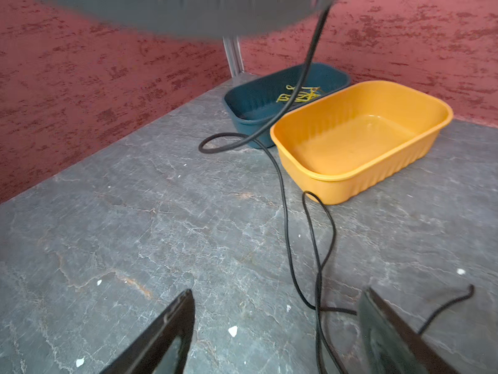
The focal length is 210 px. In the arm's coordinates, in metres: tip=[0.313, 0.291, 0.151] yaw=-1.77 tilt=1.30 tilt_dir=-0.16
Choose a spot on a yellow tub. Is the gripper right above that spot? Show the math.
Yellow tub: at (346, 141)
Where the gripper would land: (296, 364)
Error right in the image ≈ 0.119 m
Error up in the image ≈ 0.290 m
Image right, in the arm's axes = (cos(yaw), sin(yaw)) = (cos(-1.77), sin(-1.77)) = (-0.198, -0.980)
Image up, in the arm's axes = (-sin(yaw), cos(yaw)) = (0.980, -0.198)
Move = error right × image right + error up × image up = 0.119 × (-0.198, -0.980) + 0.290 × (0.980, -0.198) = (0.261, -0.174) m
Target = tip + move = (0.313, 0.291) + (0.261, -0.174) = (0.574, 0.117) m
Length of the move = √(0.261² + (-0.174)²) = 0.314 m
Lined up (within 0.02 m)? 0.314 ≥ 0.02, so no
